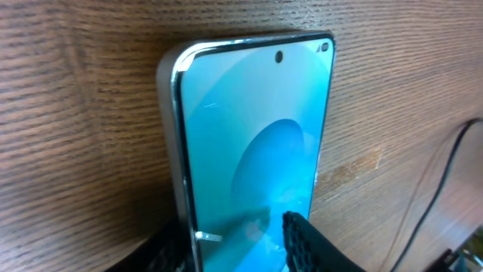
In gripper terms, how much left/right and up/down until the tool tip points at the phone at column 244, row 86?
A. 0.2 centimeters right, 5.5 centimeters up
B. 0.2 centimeters right, 5.5 centimeters down
Answer: A
